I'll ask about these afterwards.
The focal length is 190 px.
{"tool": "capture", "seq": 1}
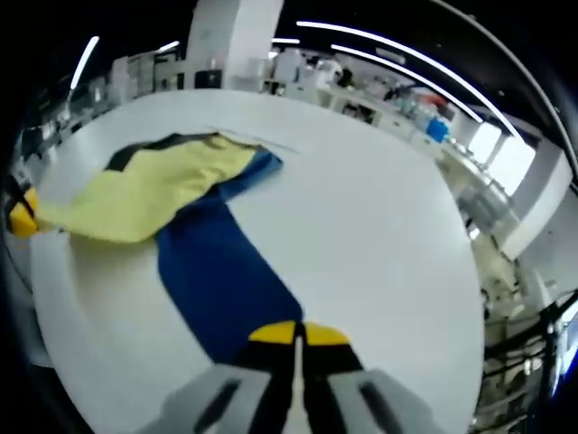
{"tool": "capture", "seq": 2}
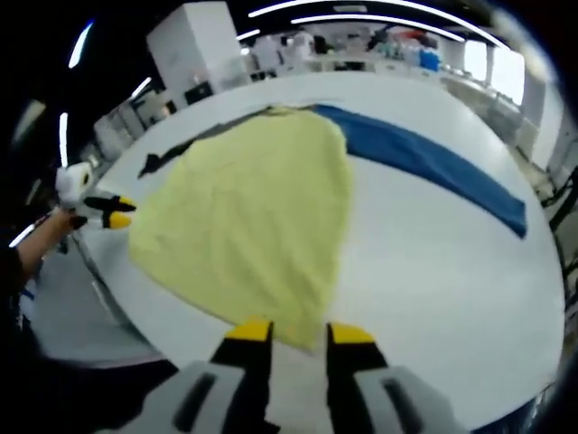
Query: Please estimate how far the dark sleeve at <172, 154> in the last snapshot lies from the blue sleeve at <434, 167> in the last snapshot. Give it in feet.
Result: 1.7 ft.
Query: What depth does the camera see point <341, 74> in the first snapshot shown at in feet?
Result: 11.9 ft.
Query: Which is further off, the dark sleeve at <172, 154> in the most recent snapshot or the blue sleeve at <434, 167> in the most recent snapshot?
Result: The dark sleeve.
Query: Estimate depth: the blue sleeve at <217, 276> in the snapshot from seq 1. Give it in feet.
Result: 0.5 ft.
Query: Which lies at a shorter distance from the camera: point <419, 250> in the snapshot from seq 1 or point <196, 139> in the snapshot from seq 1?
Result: Point <419, 250> in the snapshot from seq 1.
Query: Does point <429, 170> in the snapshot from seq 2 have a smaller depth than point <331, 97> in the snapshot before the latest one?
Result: Yes.
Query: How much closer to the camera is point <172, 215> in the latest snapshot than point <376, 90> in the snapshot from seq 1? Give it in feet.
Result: 12.4 ft.
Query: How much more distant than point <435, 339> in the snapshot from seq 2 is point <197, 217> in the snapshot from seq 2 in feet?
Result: 0.4 ft.
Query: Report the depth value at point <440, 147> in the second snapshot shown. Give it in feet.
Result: 0.6 ft.
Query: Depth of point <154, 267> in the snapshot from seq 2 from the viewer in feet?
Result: 0.6 ft.
